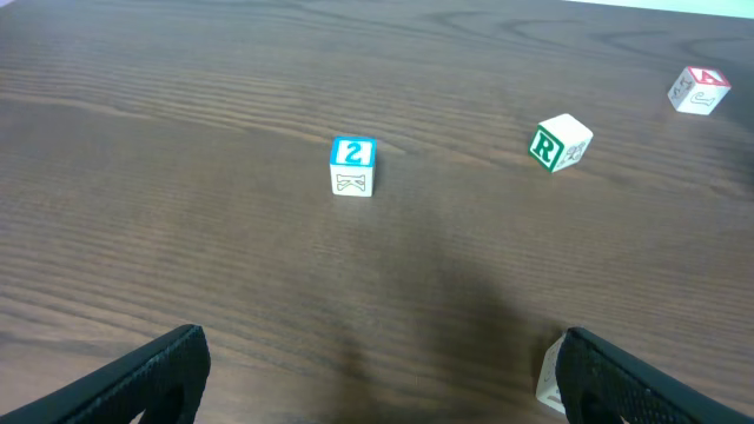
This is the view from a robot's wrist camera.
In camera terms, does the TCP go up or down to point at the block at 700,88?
up
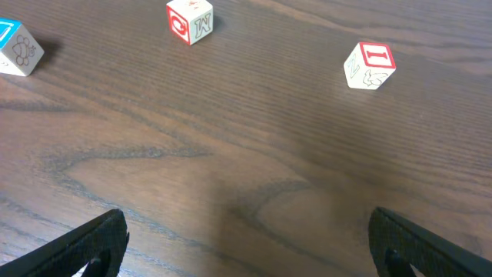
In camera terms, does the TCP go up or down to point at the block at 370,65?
up
